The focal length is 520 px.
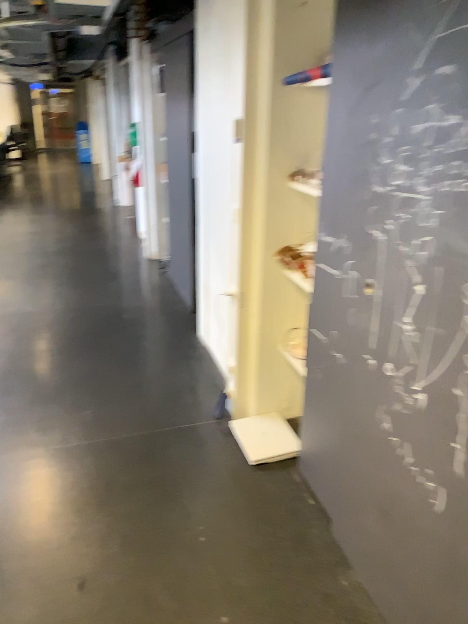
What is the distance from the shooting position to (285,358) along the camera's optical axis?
8.57 ft

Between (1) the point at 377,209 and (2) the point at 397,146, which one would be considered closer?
(2) the point at 397,146

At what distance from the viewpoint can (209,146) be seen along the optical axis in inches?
121

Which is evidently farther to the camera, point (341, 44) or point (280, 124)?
point (280, 124)

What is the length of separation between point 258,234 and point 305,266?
258 millimetres

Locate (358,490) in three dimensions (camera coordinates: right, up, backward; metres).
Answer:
(0.43, -0.64, -1.78)

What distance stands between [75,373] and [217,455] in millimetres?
1185

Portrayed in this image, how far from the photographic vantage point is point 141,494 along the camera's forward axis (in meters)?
2.21

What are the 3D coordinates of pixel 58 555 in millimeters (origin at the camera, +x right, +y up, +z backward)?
(-644, -925, -1907)

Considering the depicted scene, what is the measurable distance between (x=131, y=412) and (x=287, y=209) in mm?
1372

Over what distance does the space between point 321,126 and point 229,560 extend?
1.81 m

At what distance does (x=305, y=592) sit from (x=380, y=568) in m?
0.28

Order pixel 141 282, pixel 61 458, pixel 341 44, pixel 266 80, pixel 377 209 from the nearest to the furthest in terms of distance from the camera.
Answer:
pixel 377 209 → pixel 341 44 → pixel 266 80 → pixel 61 458 → pixel 141 282

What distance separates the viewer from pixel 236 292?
256 centimetres

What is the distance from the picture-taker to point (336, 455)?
1961 millimetres

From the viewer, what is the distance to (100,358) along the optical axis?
133 inches

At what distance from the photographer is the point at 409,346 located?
56.0 inches

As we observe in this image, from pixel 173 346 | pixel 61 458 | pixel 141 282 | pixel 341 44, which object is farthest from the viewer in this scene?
pixel 141 282

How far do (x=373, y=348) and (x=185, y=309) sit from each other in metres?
2.73

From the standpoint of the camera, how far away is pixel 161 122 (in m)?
4.80

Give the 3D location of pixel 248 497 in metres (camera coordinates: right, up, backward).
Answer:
(0.07, -0.82, -2.21)

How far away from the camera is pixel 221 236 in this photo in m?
2.97

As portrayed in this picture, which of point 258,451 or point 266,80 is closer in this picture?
point 266,80
